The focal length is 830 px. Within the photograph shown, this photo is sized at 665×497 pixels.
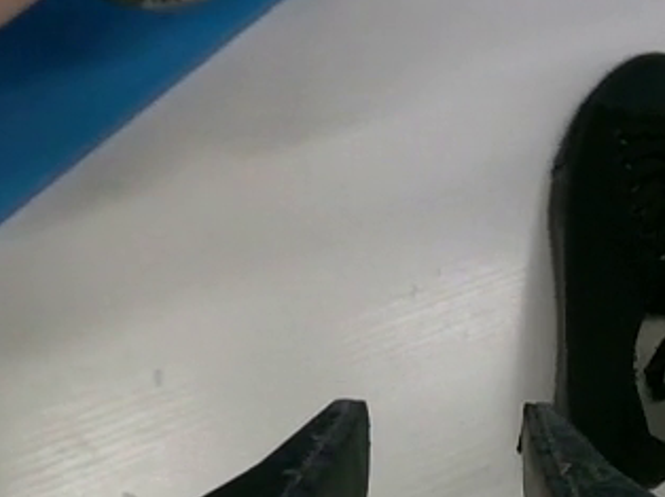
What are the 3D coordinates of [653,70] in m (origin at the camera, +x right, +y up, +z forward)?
(0.177, 0.099, 0.446)

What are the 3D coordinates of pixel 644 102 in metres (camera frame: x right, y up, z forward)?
(0.166, 0.079, 0.431)

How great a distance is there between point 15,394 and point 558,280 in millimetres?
271

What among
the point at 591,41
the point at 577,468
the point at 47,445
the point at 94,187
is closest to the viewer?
the point at 577,468

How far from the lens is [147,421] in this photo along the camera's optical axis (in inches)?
16.16

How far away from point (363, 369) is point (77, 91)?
0.646ft

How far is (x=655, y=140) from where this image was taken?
0.419 m

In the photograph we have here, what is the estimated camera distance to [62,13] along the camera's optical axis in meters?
0.454

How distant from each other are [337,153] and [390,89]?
0.048 meters

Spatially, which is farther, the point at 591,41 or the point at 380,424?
the point at 591,41

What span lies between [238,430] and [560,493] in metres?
0.331

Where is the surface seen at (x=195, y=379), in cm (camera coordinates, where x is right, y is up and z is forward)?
(-6.5, -6.5, 41.7)

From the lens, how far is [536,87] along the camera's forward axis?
1.549ft

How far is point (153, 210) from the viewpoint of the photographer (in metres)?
0.439

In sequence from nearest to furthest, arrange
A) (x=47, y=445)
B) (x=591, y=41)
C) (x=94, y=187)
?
(x=47, y=445), (x=94, y=187), (x=591, y=41)

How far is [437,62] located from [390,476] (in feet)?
0.753

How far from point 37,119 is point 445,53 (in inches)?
8.42

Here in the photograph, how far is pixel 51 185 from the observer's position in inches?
17.27

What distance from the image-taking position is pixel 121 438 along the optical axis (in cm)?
40.8

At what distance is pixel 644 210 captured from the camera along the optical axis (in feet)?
1.323

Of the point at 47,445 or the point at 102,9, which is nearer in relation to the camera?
the point at 47,445

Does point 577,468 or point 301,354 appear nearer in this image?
point 577,468

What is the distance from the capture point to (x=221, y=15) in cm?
46.0
